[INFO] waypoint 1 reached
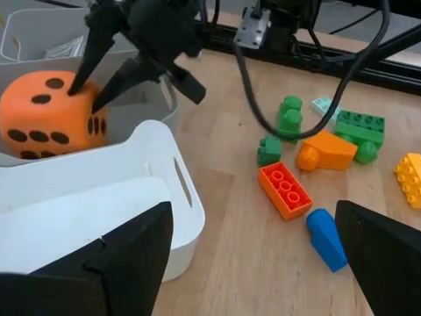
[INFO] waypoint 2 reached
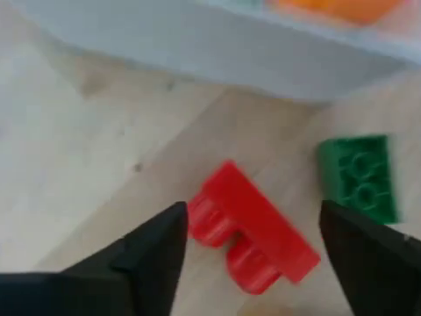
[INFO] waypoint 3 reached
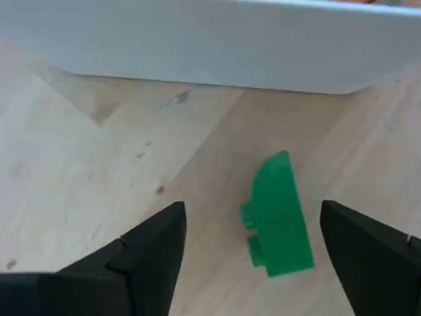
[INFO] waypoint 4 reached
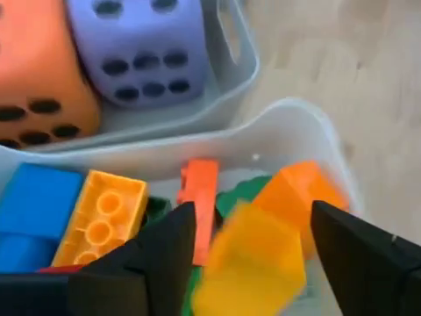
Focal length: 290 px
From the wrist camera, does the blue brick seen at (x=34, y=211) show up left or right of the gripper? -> left
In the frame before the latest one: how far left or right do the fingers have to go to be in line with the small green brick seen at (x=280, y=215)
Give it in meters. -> right: 0.012 metres
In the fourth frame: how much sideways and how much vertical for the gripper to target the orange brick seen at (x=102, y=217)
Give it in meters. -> left: 0.076 metres, down: 0.025 metres
